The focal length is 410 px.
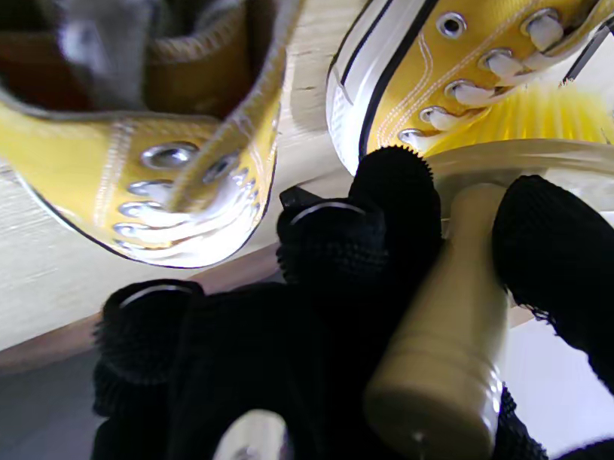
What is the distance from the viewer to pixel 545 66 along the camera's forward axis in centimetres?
13.0

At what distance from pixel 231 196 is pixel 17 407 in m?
0.435

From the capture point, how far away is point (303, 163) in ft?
0.917

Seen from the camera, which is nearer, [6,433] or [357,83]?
[357,83]

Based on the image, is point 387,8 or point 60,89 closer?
point 60,89

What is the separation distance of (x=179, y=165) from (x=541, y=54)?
0.380 feet

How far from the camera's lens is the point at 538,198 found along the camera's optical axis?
0.245 ft

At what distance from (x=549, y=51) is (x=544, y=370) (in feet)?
1.604

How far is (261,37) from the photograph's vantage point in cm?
7.9

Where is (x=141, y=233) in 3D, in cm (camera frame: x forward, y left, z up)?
(13.6, 5.2, -0.1)

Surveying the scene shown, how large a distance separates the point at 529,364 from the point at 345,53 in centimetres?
48.1

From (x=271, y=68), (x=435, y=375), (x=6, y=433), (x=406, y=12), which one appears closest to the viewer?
(x=435, y=375)

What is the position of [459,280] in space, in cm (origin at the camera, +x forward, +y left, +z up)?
(7.5, -2.9, -0.9)

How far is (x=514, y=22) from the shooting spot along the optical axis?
11.3 centimetres

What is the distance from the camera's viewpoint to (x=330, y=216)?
6.9cm

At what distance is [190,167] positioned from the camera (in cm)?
9.9

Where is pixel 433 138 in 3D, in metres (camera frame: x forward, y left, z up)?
(0.173, -0.055, 0.040)

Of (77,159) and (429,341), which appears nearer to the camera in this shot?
(429,341)

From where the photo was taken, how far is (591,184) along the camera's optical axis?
102 mm

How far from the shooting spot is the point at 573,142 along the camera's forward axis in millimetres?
104

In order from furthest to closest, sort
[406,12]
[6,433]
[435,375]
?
1. [6,433]
2. [406,12]
3. [435,375]

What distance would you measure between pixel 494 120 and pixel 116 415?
146 mm

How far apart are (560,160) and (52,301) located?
35.9 cm
